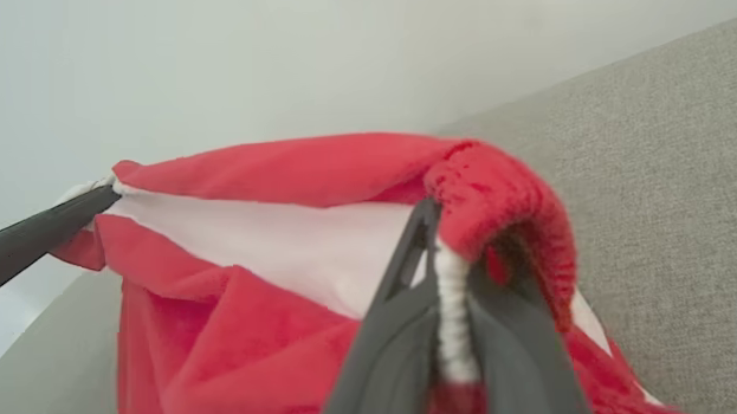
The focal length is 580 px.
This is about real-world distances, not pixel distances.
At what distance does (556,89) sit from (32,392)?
459 millimetres

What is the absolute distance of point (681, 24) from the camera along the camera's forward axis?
469 mm

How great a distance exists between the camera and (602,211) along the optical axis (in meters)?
0.245

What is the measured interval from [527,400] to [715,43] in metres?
0.333

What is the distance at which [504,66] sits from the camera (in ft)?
1.832

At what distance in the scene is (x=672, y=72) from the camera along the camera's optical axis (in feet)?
1.013

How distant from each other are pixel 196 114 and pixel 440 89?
0.313m

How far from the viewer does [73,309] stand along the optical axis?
60.7 cm

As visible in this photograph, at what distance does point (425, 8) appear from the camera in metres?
0.554

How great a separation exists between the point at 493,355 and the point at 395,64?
557mm

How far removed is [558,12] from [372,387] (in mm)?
510

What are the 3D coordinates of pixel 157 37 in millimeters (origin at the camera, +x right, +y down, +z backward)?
(-230, -190, -694)

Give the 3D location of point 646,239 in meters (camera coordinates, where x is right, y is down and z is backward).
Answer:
(0.111, 0.013, -0.218)

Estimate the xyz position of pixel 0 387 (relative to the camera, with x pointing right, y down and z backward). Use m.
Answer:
(-0.313, 0.155, -0.561)

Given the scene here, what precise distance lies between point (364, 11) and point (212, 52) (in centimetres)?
19.6

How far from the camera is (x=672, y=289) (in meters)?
0.193

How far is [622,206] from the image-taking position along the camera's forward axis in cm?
23.9

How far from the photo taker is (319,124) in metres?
0.691
